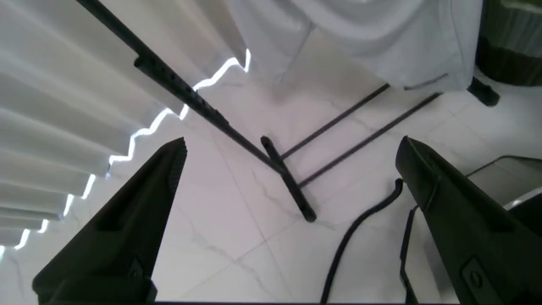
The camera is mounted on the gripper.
[request] Depth of point column 317, row 126 from the viewer?
[reply] Roughly 1.139 m
[request] Depth of point column 183, row 130 from the viewer?
[reply] Roughly 1.419 m
[request] Depth of point column 113, row 124 from the viewer?
[reply] Roughly 1.429 m
[request] Depth of point column 327, row 56 from the viewer?
[reply] Roughly 1.231 m
